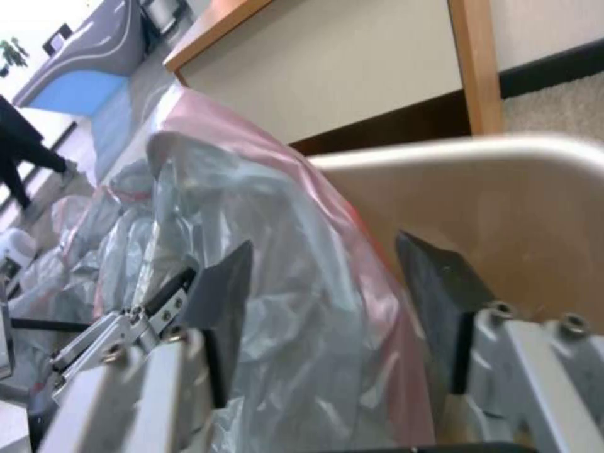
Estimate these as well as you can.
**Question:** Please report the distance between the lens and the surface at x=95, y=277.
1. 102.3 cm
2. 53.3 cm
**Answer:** 1

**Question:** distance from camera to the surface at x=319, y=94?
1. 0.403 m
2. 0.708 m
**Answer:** 1

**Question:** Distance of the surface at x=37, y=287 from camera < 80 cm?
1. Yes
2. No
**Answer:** 2

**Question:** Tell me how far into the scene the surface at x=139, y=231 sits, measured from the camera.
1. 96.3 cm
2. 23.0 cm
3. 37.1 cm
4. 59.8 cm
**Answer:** 1

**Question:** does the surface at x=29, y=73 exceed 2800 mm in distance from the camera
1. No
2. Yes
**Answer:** 2

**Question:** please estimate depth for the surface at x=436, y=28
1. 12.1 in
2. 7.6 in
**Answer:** 1

